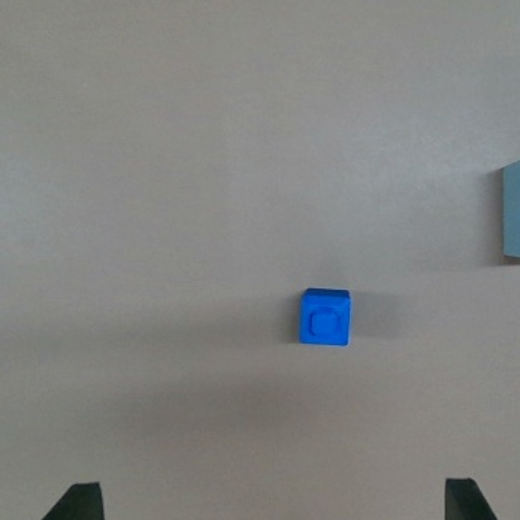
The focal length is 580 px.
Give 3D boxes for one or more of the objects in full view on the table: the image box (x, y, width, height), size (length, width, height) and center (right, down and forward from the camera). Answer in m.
- blue cube: [299, 288, 52, 59], [0.048, 0.045, 0.082], [0.064, 0.052, 0.561] m

